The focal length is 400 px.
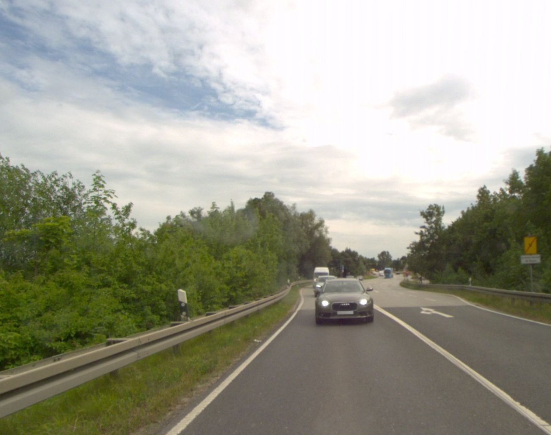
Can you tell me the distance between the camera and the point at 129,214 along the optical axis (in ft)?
34.5

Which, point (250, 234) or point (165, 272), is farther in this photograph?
point (250, 234)

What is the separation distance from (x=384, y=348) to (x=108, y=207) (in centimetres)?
791

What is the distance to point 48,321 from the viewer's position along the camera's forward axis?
24.3 feet

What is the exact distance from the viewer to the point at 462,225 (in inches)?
1863

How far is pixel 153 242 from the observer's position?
11.1 metres

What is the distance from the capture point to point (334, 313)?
456 inches

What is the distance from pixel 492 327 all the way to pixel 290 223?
51887 mm

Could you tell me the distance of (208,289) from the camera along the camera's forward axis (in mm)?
13846

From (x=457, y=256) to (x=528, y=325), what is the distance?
5277cm

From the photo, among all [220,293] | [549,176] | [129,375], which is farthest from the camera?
[549,176]

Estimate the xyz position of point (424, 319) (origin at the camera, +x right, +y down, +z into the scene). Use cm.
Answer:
(532, 357, 1313)

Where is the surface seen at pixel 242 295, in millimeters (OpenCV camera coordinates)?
(-1386, 3624, 18417)

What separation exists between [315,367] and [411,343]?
291 centimetres

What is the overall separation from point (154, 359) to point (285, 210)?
188ft

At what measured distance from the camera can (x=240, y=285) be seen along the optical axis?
61.4ft

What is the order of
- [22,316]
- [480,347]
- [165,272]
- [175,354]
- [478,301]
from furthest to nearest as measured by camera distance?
[478,301], [165,272], [480,347], [22,316], [175,354]

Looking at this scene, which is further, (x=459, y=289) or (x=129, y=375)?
(x=459, y=289)

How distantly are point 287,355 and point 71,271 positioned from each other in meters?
5.74

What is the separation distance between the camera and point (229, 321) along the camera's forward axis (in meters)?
9.67

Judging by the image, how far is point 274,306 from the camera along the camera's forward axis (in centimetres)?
1851

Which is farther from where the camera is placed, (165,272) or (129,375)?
(165,272)

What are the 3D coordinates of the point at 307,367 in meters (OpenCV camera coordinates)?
(0.61, 2.73, 6.92)
